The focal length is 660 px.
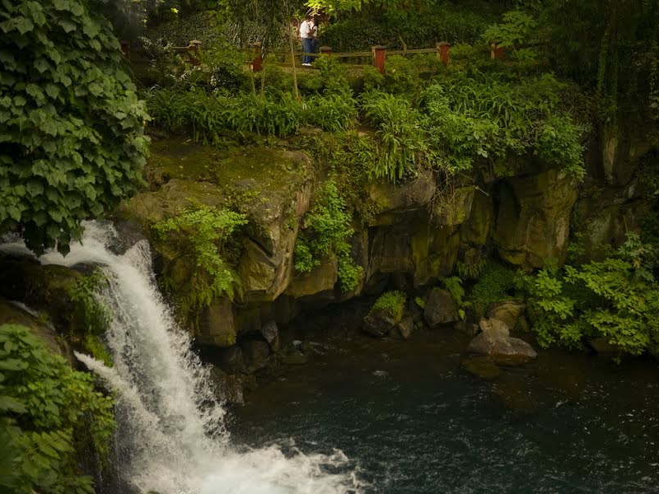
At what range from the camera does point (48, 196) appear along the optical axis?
8.54 metres

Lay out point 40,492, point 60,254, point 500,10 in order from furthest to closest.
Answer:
point 500,10 → point 60,254 → point 40,492

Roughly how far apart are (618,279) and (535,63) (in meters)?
6.10

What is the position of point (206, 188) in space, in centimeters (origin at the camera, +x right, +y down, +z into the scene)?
(-231, -109, 1238)

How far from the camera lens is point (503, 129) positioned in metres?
15.5

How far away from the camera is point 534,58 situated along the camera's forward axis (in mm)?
17725

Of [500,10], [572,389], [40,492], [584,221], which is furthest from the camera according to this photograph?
[500,10]

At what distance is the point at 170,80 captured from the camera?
15302 mm

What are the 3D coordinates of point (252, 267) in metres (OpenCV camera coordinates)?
(-1.42, 0.37, 12.19)

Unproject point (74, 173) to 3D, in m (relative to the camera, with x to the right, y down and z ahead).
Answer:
(-3.47, -1.00, 8.95)

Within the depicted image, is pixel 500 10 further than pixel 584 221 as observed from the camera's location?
Yes

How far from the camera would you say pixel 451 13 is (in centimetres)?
2223

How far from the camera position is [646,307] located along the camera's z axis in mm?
15128

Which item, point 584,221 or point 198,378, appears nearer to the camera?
point 198,378

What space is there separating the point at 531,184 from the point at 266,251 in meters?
7.77

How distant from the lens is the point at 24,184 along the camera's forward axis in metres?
8.49

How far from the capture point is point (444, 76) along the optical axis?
16.9m

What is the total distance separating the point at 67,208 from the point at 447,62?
11997mm

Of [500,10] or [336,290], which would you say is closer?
[336,290]

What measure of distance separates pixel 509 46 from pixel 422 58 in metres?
2.68

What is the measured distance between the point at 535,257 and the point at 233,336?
28.2 feet

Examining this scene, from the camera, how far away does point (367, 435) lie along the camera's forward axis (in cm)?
1242

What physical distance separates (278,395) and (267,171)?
180 inches
